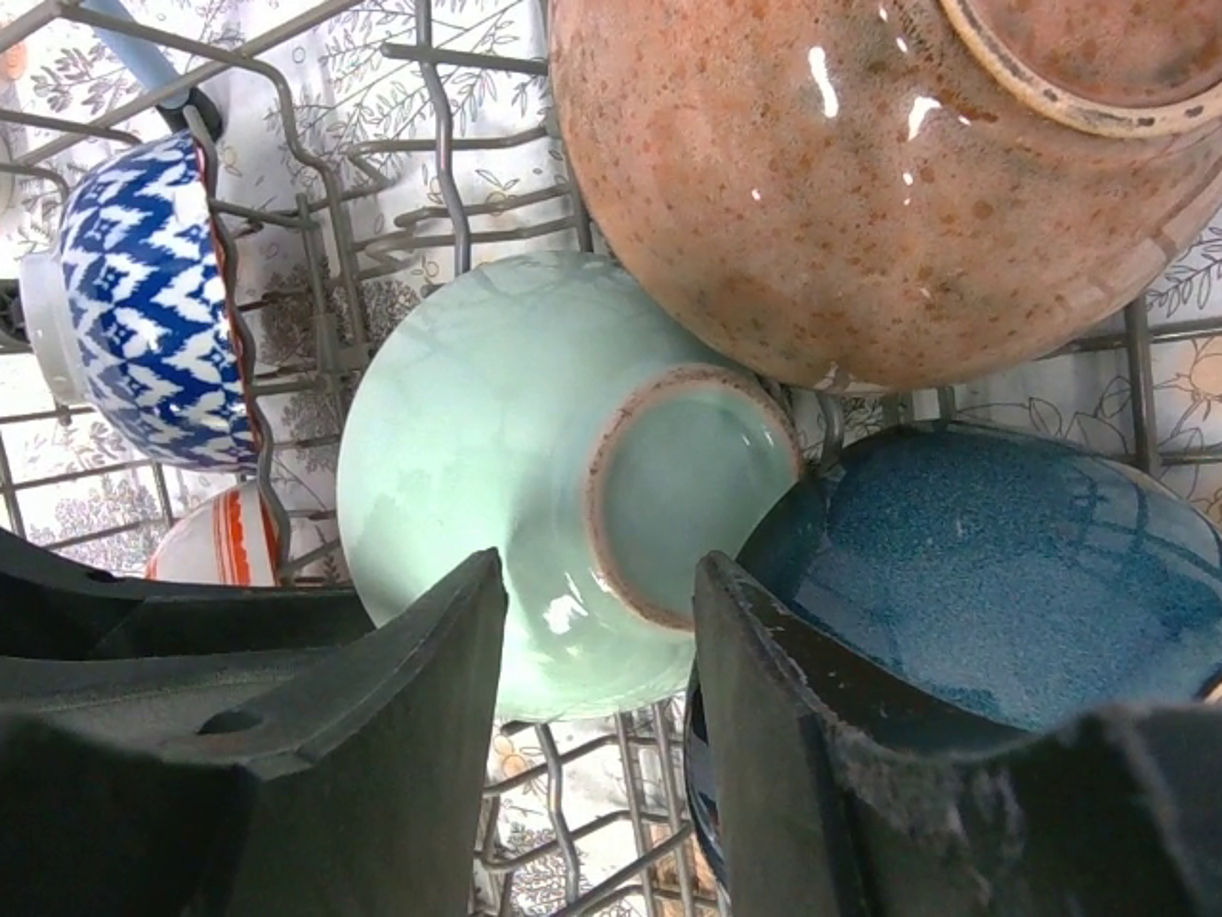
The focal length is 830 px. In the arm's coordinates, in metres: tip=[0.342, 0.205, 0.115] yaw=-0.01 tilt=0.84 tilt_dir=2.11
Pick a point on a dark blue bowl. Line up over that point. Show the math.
Dark blue bowl: pixel (1024, 564)
Where the gripper would land: (630, 552)
Offset right in the image ≈ 0.068 m
Offset up in the image ≈ 0.008 m
Image right, in the arm's axes = (cos(yaw), sin(yaw)) = (cos(-0.01), sin(-0.01)) = (1.000, -0.010)
Image up, in the arm's axes = (-sin(yaw), cos(yaw)) = (0.010, 1.000)
Move = offset right × image right + offset up × image up = 0.068 × (1.000, -0.010) + 0.008 × (0.010, 1.000) = (0.068, 0.007) m
New position = tip + move = (0.342, 0.205) + (0.068, 0.007) = (0.410, 0.212) m
Distance to move = √(0.068² + 0.007²) = 0.068 m
Lined up to begin with (within 0.02 m)? 0.068 ≥ 0.02, so no
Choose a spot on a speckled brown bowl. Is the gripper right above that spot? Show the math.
Speckled brown bowl: pixel (852, 172)
Where the gripper would land: (630, 552)
Offset right in the image ≈ 0.042 m
Offset up in the image ≈ 0.064 m
Image right, in the arm's axes = (cos(yaw), sin(yaw)) = (cos(-0.01), sin(-0.01)) = (1.000, -0.010)
Image up, in the arm's axes = (-sin(yaw), cos(yaw)) = (0.010, 1.000)
Move = offset right × image right + offset up × image up = 0.042 × (1.000, -0.010) + 0.064 × (0.010, 1.000) = (0.043, 0.064) m
New position = tip + move = (0.342, 0.205) + (0.043, 0.064) = (0.385, 0.269) m
Distance to move = √(0.043² + 0.064²) = 0.077 m
Lined up (within 0.02 m)? 0.077 ≥ 0.02, so no
